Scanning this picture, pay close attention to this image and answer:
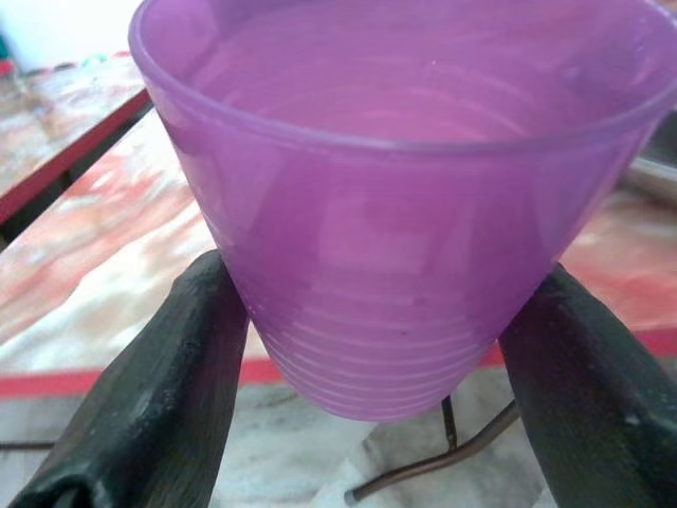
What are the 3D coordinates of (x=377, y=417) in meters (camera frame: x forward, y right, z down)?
(0.098, 0.007, 0.039)

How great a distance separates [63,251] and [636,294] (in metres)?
0.308

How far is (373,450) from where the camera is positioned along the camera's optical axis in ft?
2.740

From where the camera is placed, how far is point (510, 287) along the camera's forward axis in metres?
0.064

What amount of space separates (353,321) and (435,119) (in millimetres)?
52

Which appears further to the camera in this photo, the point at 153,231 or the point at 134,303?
the point at 153,231

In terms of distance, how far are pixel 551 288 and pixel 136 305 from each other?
0.195 m

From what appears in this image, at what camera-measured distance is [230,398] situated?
0.076m

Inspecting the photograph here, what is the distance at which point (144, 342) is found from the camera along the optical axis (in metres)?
0.063

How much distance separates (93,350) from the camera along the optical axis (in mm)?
189

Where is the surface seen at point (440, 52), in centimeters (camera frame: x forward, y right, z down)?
(8.5, 1.9, -4.0)

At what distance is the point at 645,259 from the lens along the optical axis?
17.8 centimetres

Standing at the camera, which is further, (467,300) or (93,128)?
(93,128)

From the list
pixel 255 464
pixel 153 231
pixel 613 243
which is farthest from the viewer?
pixel 255 464

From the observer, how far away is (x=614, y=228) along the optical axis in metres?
0.197

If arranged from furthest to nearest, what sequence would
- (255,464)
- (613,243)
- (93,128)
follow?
(255,464), (93,128), (613,243)

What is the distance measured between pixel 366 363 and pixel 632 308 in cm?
14.5

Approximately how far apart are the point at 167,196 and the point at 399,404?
0.256 m

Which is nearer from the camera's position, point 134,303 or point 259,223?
point 259,223

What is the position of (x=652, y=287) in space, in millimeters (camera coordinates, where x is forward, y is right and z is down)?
(168, 122, 15)

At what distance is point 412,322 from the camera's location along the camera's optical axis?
0.064 m

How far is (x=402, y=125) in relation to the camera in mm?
96
